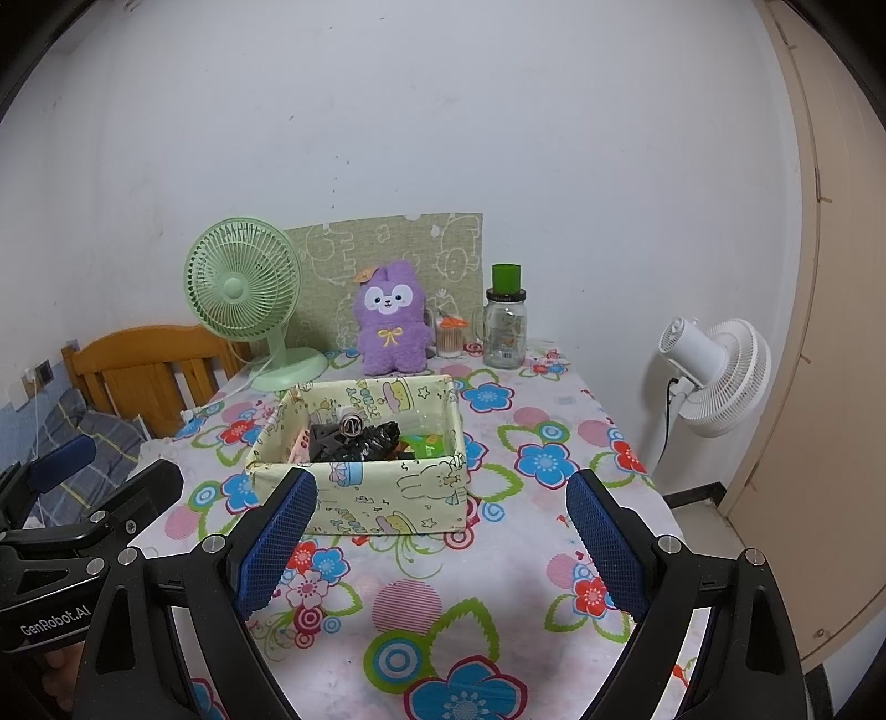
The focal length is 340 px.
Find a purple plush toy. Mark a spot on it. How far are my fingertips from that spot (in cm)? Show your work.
Where the fingertips would meet: pixel (443, 473), depth ≈ 12.9 cm
Purple plush toy: pixel (395, 336), depth ≈ 60.3 cm
Forward = object depth - fingertip depth = 60.3 - 12.9 = 47.4 cm
Right of the fingertips ≈ -8.2 cm
Down from the fingertips ≈ -11.3 cm
Straight-line distance = √(forward² + right² + down²) = √(47.4² + (-8.2)² + (-11.3)²) = 49.4 cm
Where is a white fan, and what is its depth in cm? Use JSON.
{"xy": [724, 363], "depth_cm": 54.7}
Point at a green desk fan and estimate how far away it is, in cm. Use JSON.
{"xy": [241, 268], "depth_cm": 44.9}
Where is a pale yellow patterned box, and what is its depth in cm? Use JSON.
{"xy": [392, 496], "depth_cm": 27.1}
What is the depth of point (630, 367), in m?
0.776
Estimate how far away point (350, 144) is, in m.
0.552
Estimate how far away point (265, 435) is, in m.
0.302
